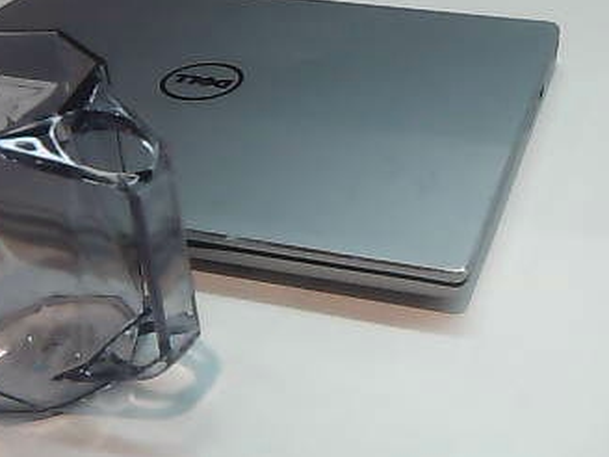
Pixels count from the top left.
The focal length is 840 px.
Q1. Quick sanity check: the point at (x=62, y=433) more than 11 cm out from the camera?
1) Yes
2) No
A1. 1) Yes

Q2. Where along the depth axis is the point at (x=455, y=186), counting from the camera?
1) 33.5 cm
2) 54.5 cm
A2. 1) 33.5 cm

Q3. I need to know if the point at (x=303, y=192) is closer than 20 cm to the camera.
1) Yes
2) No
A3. 2) No

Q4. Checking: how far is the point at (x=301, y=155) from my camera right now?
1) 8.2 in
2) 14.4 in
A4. 2) 14.4 in

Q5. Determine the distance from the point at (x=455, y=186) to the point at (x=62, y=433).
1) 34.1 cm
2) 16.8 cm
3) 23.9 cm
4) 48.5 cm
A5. 2) 16.8 cm

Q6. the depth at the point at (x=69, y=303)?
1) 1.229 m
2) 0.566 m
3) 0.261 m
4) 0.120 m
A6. 3) 0.261 m

